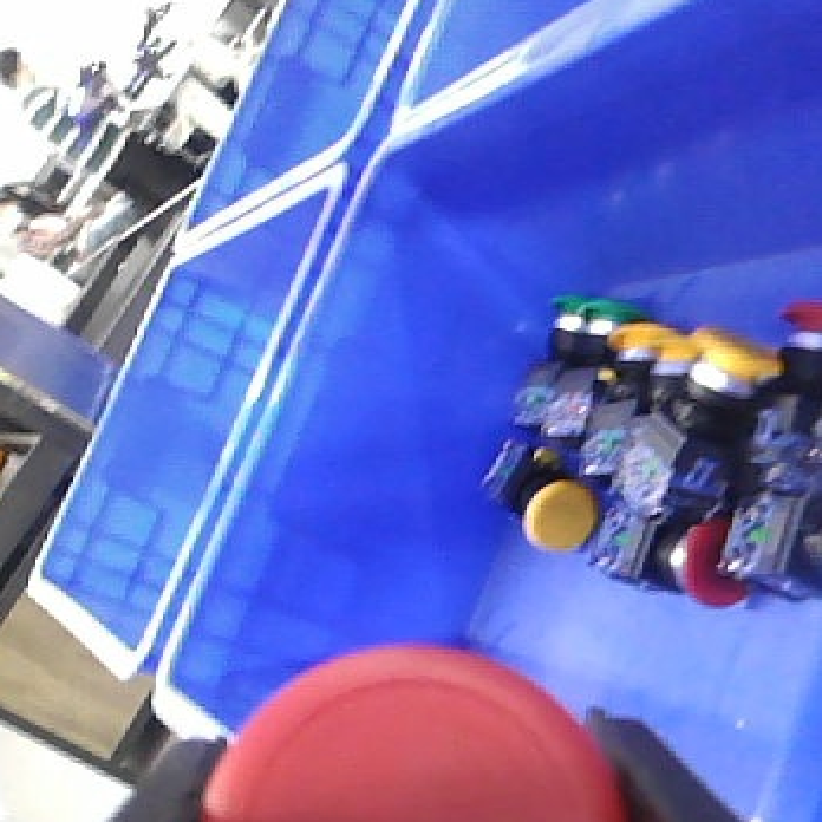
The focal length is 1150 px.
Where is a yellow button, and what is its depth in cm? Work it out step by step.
Pixel: (560, 518)
Edges: (535, 543), (588, 490)
Size in the image = √((588 − 535)² + (543 − 490)²) = 75 px
True size ≈ 3.9 cm
Depth = focal length × true size / size in the image = 1150 × 3.9 / 75 = 59.8 cm
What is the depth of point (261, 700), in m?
0.616
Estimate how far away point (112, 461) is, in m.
0.996
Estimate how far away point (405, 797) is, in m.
0.092
